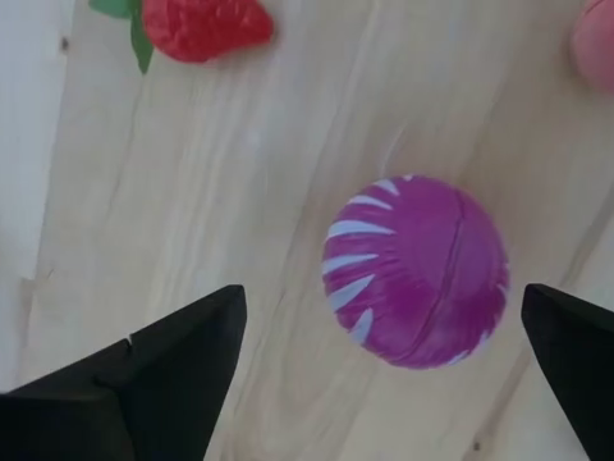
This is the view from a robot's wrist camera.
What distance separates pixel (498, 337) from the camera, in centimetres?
14.5 cm
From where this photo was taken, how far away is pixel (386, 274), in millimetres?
101 mm
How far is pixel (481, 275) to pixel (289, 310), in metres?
0.078 m
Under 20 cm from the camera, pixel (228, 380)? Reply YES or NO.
YES
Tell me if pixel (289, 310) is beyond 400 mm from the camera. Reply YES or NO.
NO
